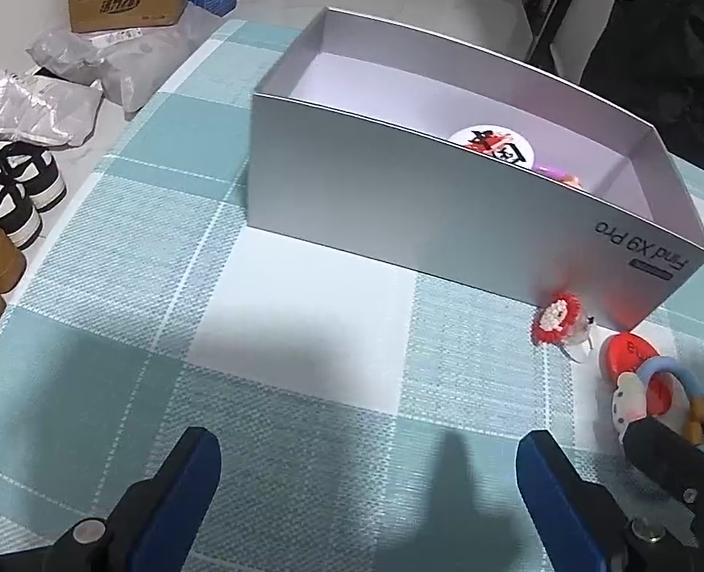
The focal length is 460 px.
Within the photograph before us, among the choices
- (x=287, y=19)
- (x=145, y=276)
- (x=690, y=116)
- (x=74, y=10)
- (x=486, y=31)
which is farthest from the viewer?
(x=486, y=31)

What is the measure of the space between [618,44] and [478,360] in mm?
573

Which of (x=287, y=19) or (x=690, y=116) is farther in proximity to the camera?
(x=287, y=19)

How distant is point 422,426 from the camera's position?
0.15 m

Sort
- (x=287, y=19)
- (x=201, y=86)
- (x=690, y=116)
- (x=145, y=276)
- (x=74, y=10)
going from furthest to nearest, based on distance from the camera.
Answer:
(x=287, y=19), (x=74, y=10), (x=690, y=116), (x=201, y=86), (x=145, y=276)

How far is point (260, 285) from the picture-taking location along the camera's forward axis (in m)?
0.17

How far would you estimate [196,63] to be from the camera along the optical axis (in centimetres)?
25.0

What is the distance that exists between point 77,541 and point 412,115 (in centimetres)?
22.9

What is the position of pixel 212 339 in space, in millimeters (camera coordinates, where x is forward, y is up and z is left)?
(152, -18, 47)

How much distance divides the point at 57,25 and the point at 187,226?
3.460ft

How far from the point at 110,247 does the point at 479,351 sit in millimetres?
149

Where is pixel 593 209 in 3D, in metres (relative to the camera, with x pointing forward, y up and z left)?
(0.141, 0.027, -0.082)

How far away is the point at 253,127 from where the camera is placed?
0.15m

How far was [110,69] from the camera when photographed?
781mm

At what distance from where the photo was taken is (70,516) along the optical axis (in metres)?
0.11

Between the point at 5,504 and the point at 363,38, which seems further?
the point at 363,38

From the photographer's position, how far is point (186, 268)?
0.17 metres

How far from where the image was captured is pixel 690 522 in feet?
0.45

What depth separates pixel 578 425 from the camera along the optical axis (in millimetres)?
156

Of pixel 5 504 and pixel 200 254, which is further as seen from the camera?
pixel 200 254

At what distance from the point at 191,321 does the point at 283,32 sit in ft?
0.79

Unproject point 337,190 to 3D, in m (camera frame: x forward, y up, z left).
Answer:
(0.161, 0.034, 0.005)

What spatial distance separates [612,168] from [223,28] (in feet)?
0.89
